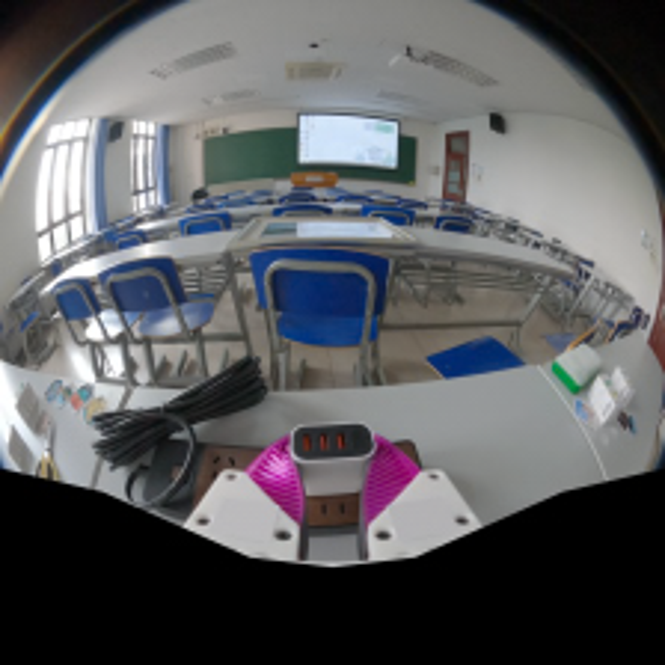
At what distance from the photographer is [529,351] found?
5.615 ft

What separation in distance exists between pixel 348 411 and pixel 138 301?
0.899m

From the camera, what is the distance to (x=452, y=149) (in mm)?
4778

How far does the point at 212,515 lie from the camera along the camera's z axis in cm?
6.2

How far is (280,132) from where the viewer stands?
4831mm

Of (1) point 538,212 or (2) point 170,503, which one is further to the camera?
(1) point 538,212

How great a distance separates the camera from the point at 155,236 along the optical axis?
1547 millimetres

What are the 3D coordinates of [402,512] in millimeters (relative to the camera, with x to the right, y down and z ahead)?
(23, 61, 70)

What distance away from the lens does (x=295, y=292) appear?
2.397ft

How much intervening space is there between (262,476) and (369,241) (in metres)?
0.792

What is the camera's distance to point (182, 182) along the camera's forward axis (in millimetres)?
5015

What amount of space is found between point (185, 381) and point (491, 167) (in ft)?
19.546

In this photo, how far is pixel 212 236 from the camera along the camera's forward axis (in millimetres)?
974

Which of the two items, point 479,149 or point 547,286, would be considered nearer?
point 547,286

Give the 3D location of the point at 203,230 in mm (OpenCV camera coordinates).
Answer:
(-887, -694, 1525)

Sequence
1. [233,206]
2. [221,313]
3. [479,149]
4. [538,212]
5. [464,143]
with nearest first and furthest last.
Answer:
[221,313], [233,206], [538,212], [479,149], [464,143]

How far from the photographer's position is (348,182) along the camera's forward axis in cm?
594.2

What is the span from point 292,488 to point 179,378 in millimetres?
1383

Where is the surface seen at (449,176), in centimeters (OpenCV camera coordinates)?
(298.6, -395.6, 526.9)

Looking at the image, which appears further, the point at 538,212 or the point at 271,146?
the point at 271,146

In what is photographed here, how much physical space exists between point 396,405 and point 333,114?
706.3cm

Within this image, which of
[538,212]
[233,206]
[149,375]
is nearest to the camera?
[149,375]

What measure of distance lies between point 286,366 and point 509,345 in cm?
170.1
